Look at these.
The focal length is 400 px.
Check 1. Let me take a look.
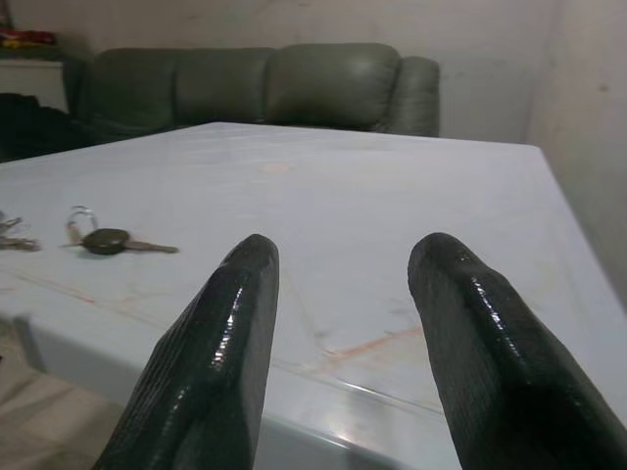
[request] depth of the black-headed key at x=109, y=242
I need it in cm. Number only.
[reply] 29.4
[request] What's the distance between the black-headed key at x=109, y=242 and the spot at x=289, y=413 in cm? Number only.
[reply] 20.4
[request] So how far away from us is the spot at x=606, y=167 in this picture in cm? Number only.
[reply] 73.5
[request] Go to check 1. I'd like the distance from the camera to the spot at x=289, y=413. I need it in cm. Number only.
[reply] 16.1
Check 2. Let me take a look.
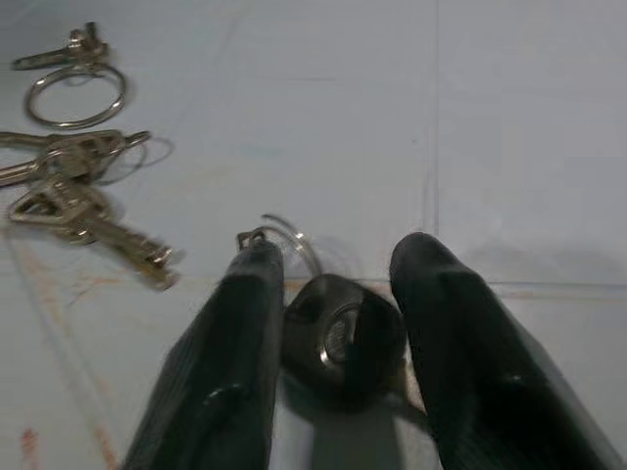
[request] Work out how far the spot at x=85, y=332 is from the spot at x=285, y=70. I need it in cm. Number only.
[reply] 13.6
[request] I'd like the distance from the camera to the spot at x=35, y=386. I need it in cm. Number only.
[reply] 10.8
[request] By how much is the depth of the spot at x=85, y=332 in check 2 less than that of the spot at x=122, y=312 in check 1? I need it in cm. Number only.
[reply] 10.9
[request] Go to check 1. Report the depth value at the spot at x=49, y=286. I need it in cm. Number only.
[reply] 25.4
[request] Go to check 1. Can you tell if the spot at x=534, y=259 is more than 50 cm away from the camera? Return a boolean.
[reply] False
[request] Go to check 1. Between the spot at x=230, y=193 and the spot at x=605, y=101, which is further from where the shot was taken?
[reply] spot at x=605, y=101
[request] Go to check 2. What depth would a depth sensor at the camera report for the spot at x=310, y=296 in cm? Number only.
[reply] 10.4
